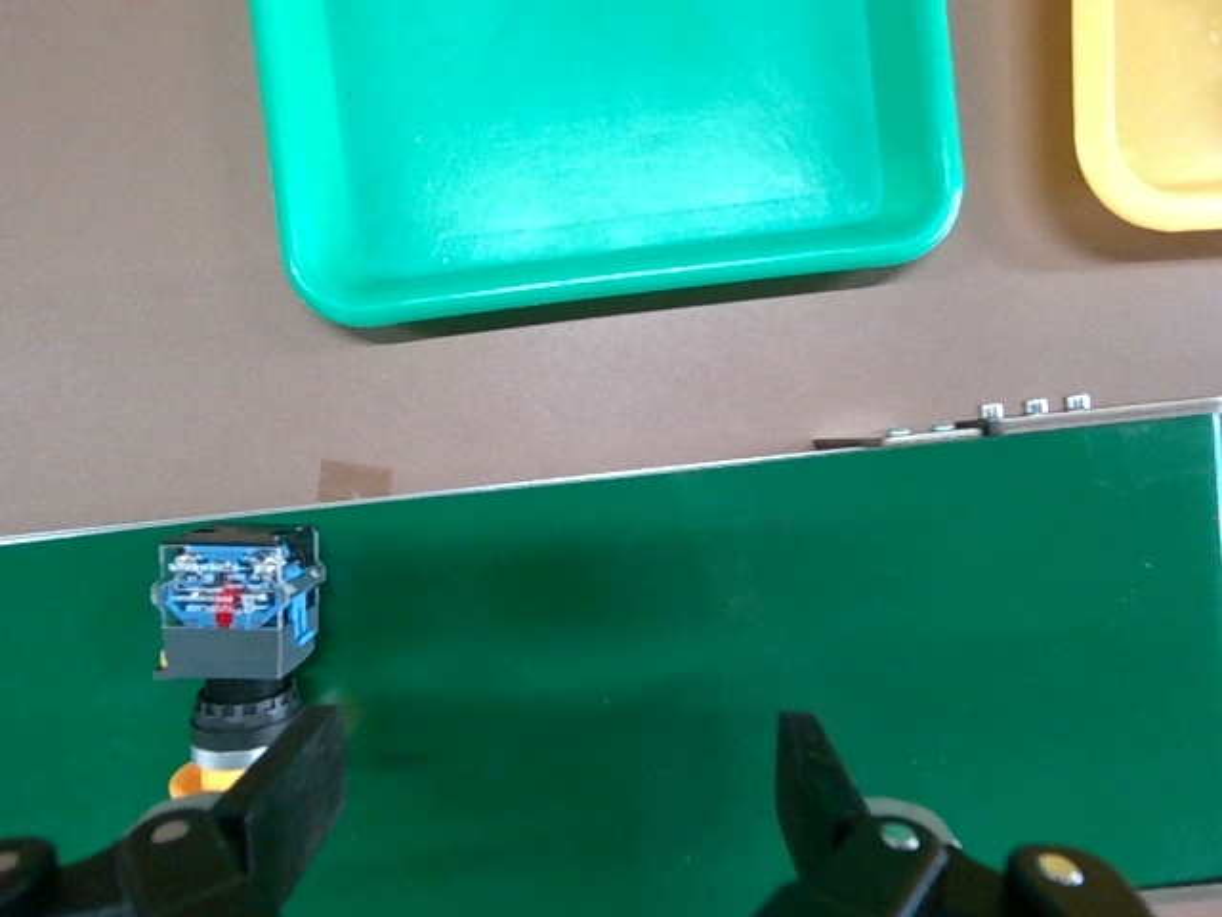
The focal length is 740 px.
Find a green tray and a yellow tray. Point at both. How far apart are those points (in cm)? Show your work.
Green tray: pixel (482, 153), depth ≈ 29.4 cm
Yellow tray: pixel (1148, 56), depth ≈ 29.0 cm
Gap across the image ≈ 26.7 cm
Depth gap = 29.4 - 29.0 = 0.4 cm
Straight-line distance = √(gap across the image² + depth gap²) = √(26.7² + 0.4²) = 26.7 cm
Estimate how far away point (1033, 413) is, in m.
0.30
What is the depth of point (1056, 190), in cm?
29.4
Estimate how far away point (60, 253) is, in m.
0.30
